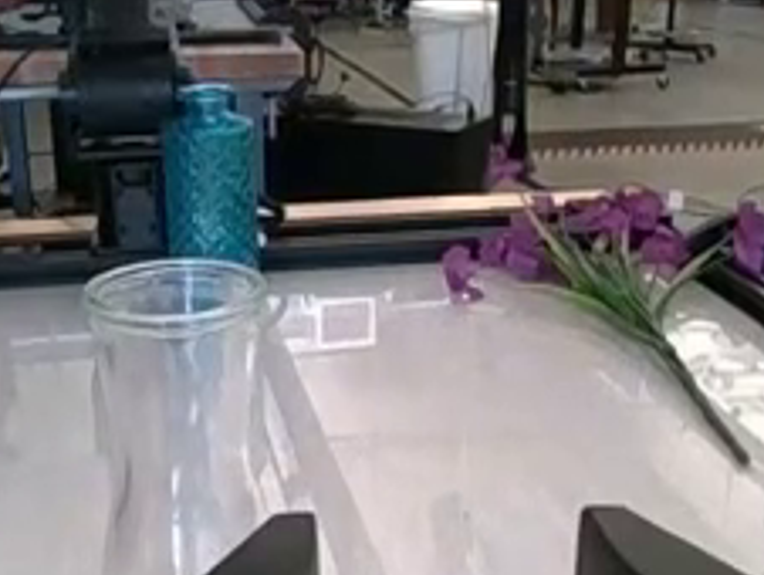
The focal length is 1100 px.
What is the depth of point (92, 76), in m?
0.66
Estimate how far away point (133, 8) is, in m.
0.65
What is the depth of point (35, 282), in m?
0.74
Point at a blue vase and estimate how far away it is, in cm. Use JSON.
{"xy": [211, 204], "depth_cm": 67.3}
